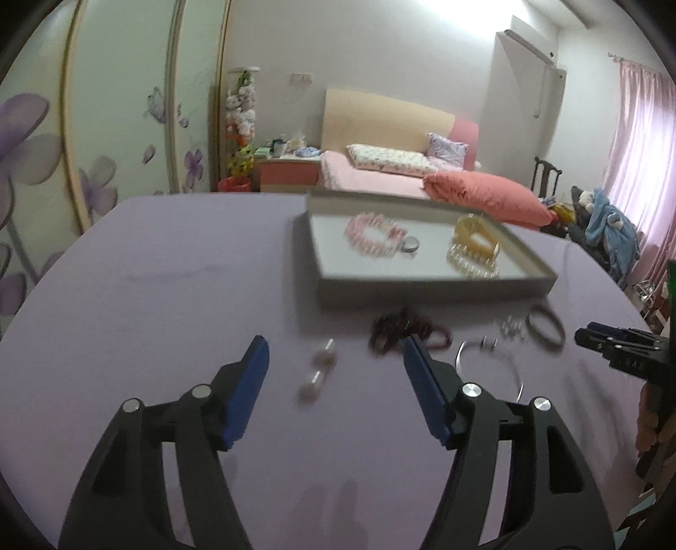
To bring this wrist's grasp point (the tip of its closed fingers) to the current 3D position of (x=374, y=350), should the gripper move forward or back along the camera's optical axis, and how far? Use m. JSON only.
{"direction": "forward", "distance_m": 0.062}

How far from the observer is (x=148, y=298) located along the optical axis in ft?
0.655

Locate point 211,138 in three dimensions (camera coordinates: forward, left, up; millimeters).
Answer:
(1679, 998, 1086)

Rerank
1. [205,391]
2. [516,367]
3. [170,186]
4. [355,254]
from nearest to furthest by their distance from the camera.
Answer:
[205,391]
[516,367]
[355,254]
[170,186]

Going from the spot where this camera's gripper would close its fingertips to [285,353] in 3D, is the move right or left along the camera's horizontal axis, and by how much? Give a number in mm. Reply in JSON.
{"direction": "left", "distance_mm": 37}

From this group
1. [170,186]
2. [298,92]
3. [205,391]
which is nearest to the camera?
[205,391]

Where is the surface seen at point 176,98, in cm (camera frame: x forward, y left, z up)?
(93.2, 85.0, 93.6)

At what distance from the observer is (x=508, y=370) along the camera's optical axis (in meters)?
0.182

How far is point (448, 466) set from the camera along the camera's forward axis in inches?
4.71

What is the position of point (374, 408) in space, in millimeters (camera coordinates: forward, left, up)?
(153, -25, -87)

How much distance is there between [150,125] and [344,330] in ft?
4.374

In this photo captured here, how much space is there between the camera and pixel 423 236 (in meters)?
0.357

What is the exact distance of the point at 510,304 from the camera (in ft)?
0.840

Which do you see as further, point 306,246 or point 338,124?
point 338,124

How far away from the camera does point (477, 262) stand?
1.034ft

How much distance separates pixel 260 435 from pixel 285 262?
17.8cm

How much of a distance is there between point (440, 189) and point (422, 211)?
1160mm

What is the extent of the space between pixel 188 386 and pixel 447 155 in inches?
94.35

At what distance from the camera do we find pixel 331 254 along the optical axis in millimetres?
288

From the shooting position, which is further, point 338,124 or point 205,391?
point 338,124

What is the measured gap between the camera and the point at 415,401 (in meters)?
0.160

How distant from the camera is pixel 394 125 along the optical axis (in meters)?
1.893

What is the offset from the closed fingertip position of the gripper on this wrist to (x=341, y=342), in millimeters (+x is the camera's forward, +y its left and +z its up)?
(65, -4, -17)

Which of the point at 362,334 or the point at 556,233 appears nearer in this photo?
the point at 362,334

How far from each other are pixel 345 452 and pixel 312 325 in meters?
0.104

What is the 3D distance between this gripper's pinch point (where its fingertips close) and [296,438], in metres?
0.066

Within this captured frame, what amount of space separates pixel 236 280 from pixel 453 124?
246.9 cm
